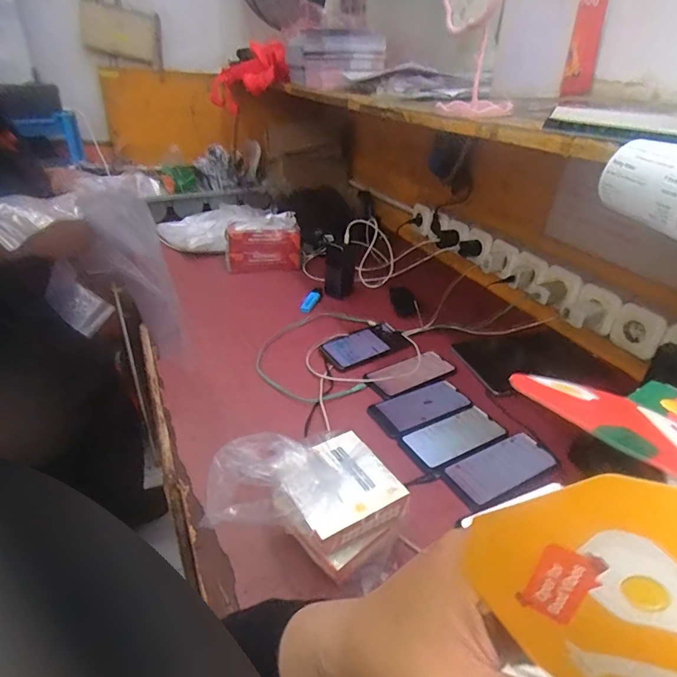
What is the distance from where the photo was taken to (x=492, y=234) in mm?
1021

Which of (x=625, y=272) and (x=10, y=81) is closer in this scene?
(x=625, y=272)

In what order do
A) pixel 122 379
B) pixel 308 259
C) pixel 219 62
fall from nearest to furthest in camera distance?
pixel 122 379, pixel 308 259, pixel 219 62

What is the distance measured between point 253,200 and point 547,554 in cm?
146.2

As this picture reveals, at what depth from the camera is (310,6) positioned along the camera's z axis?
3.230 feet

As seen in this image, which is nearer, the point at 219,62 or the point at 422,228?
the point at 422,228

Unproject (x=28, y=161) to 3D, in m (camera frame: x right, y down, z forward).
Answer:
(-0.514, -0.294, 0.743)

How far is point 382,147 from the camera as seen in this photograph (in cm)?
140.9

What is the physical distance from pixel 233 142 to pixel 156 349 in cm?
86.9

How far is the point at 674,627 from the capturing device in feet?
0.408

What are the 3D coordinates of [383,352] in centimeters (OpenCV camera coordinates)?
(8.5, 2.6, 85.4)

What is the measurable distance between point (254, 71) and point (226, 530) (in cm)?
100.6

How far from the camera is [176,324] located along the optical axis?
0.753m

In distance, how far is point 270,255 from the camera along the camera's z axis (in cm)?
110.2

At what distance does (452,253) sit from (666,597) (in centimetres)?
94.5

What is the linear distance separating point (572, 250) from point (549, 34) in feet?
1.269

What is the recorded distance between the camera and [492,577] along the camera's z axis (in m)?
0.159

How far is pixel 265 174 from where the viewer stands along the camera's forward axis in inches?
61.46

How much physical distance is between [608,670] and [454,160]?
1093 millimetres

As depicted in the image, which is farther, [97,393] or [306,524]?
[97,393]

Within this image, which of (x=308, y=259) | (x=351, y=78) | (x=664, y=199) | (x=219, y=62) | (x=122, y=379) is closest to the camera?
(x=664, y=199)

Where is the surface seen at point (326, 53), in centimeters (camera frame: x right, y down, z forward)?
(-2.4, -55.5, 87.2)

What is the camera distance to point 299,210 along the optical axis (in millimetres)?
1167
